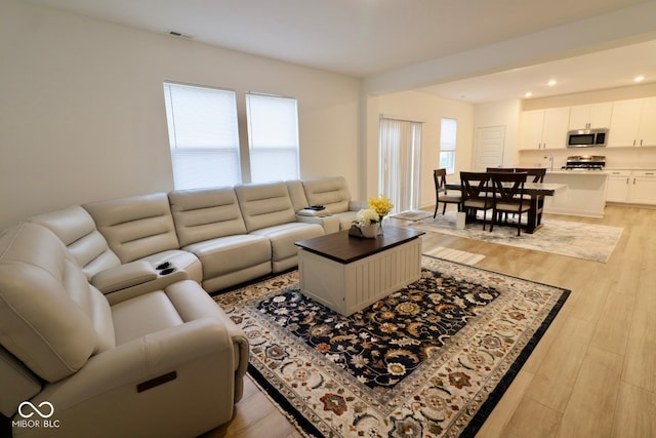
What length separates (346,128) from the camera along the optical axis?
5.25 m

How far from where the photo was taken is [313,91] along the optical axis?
4645 millimetres

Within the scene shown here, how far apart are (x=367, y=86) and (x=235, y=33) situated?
268 cm

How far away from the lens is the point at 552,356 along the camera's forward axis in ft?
6.40

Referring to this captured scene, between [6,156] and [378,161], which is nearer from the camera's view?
[6,156]

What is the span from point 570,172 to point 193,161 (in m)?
6.90

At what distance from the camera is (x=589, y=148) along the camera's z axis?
7012 millimetres

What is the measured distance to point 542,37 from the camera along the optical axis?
3.34 meters

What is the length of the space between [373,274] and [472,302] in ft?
3.02

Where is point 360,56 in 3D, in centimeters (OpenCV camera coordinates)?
(45, -226, 414)

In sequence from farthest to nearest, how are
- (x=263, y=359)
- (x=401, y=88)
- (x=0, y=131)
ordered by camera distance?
(x=401, y=88) > (x=0, y=131) > (x=263, y=359)

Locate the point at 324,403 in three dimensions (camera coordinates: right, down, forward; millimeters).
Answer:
(-20, 1005, 1619)

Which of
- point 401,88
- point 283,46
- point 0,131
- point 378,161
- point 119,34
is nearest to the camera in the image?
point 0,131

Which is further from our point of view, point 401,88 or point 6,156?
point 401,88

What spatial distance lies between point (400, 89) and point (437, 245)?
2.62 metres

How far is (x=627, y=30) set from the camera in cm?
285

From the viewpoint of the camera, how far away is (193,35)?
10.6 ft

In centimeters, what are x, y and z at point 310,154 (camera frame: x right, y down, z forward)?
(-29, -103, 473)

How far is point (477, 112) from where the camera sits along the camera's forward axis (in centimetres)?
825

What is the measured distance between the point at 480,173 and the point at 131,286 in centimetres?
502

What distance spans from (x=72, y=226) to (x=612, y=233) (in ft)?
22.3

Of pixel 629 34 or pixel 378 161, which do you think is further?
pixel 378 161

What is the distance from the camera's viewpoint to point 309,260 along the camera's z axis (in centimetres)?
270
